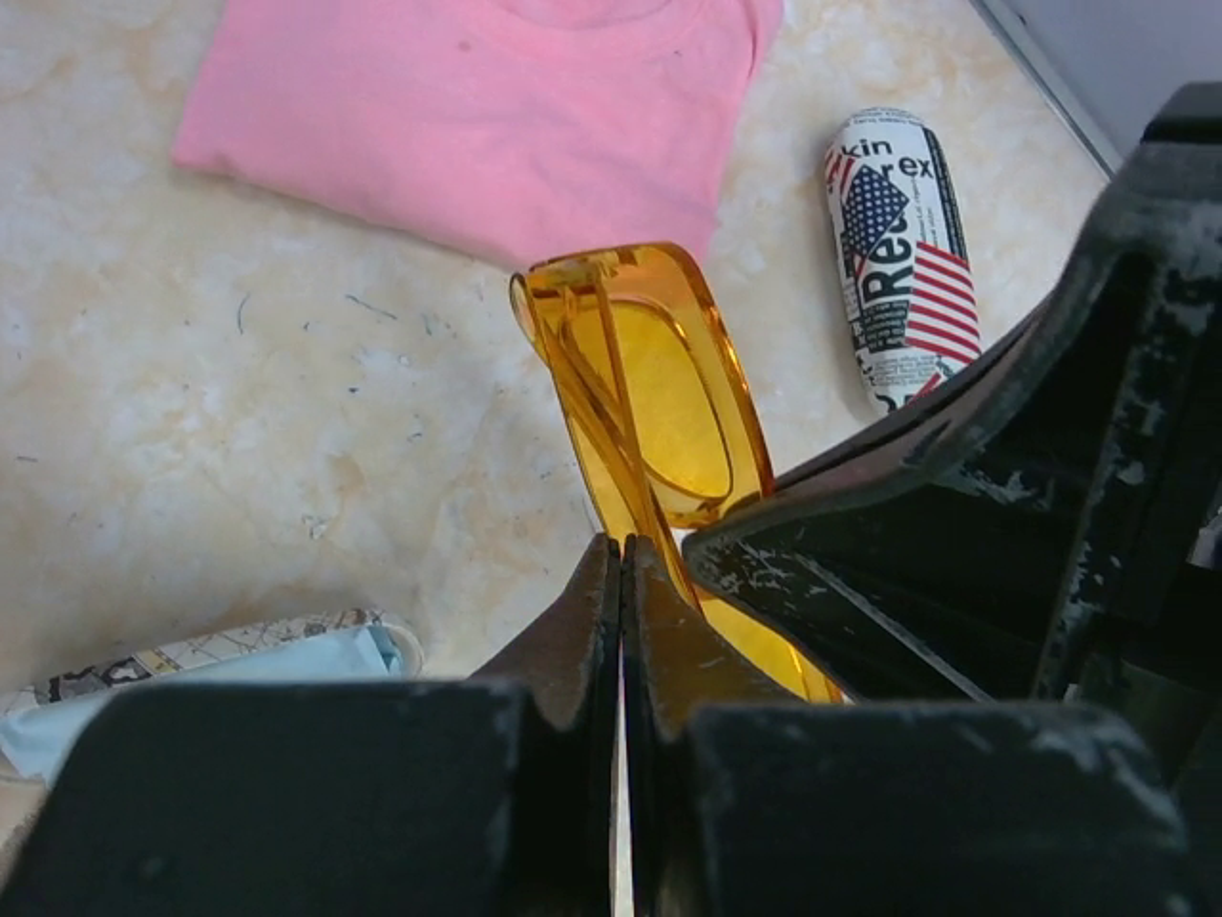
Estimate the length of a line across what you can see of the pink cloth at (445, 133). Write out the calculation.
True span ≈ 24.4 cm
Edges: (178, 133), (732, 133)
Span in the image = 732 − 178 = 554 px
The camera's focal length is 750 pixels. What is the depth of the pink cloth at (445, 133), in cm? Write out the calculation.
Depth = focal length × true span / span in the image = 750 × 24.4 / 554 = 33.0 cm
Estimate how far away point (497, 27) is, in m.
0.34
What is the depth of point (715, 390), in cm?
14.1
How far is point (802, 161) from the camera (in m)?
0.39
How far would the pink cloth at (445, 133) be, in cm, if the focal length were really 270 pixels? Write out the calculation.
Depth = focal length × true span / span in the image = 270 × 24.4 / 554 = 11.9 cm
